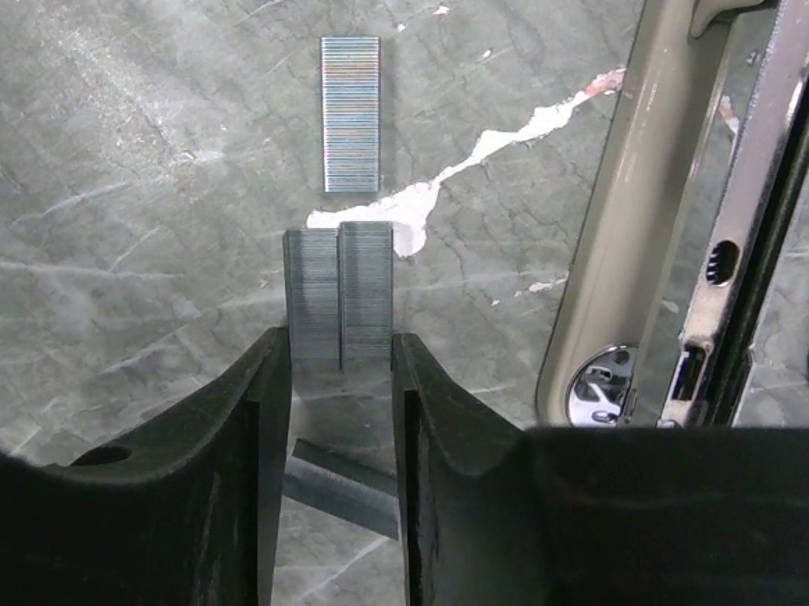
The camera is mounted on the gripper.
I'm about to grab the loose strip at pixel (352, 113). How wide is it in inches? approx. 0.5 inches
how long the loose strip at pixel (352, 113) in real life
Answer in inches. approx. 1.3 inches
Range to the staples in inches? approx. 5.8 inches
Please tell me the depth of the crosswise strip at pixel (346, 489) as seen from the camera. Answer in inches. approx. 6.2 inches
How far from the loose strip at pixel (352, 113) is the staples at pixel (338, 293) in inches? approx. 1.7 inches
